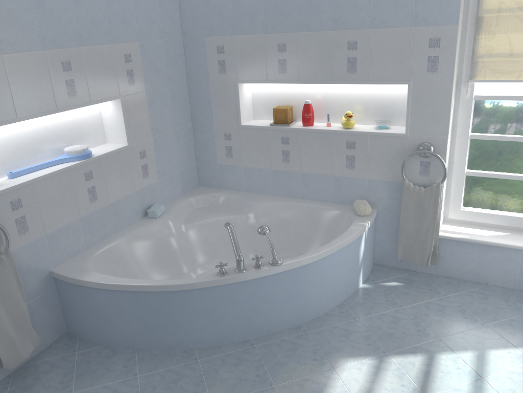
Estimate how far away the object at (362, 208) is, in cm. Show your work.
Edges: (353, 207), (371, 207)
Physical size ~ 12.4 cm
Apparent size = 371 - 353 = 18 px
Focal length ~ 450 px
Depth = focal length * physical size / apparent size = 450 * 12.4 / 18 = 310.0 cm
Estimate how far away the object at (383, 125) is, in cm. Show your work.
Edges: (374, 124), (390, 123)
Physical size ~ 11.0 cm
Apparent size = sqrt((390 - 374)**2 + (124 - 123)**2) = 16 px
Depth = focal length * physical size / apparent size = 450 * 11.0 / 16 = 309.4 cm
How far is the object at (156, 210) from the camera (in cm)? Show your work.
Edges: (147, 211), (164, 211)
Physical size ~ 13.2 cm
Apparent size = 164 - 147 = 17 px
Depth = focal length * physical size / apparent size = 450 * 13.2 / 17 = 349.4 cm
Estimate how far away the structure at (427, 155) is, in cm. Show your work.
Edges: (401, 169), (447, 169)
Physical size ~ 30.4 cm
Apparent size = 447 - 401 = 46 px
Depth = focal length * physical size / apparent size = 450 * 30.4 / 46 = 297.4 cm
